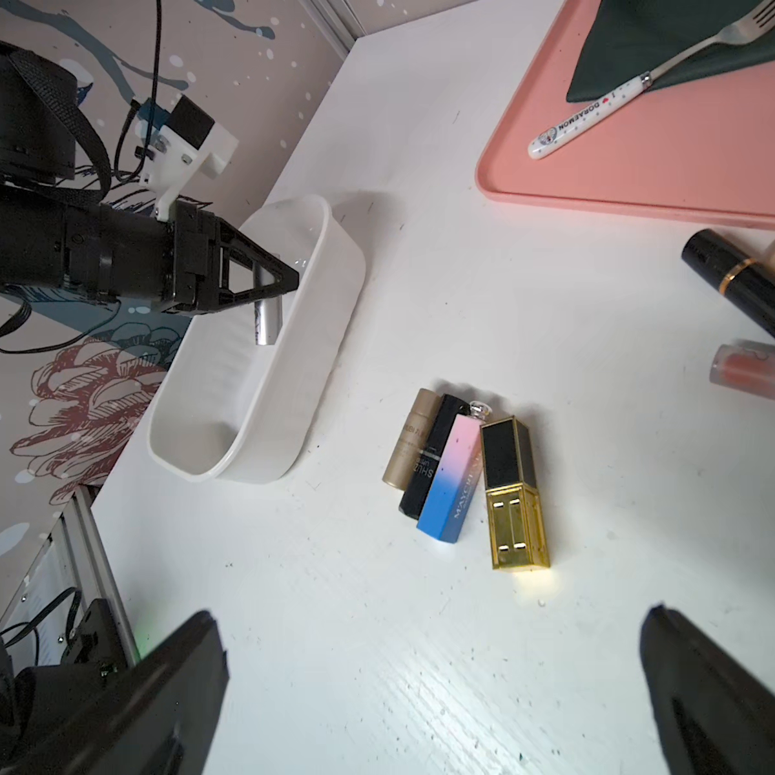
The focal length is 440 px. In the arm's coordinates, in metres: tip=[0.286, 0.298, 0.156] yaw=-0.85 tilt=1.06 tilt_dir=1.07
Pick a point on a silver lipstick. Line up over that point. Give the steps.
Silver lipstick: pixel (267, 320)
Going straight down, the gripper lands at: (598, 636)
Error right in the image ≈ -0.228 m
Error up in the image ≈ 0.223 m
Image right, in the arm's axes = (cos(yaw), sin(yaw)) = (cos(-0.85), sin(-0.85)) = (0.660, -0.751)
Image up, in the arm's axes = (-sin(yaw), cos(yaw)) = (0.751, 0.660)
Move = error right · image right + error up · image up = -0.228 · (0.660, -0.751) + 0.223 · (0.751, 0.660) = (0.017, 0.318) m
Target = tip + move = (0.286, 0.298) + (0.017, 0.318) = (0.303, 0.616) m
Distance to move = √(0.017² + 0.318²) = 0.318 m
Lined up before the move (within 0.02 m)? 0.318 ≥ 0.02, so no
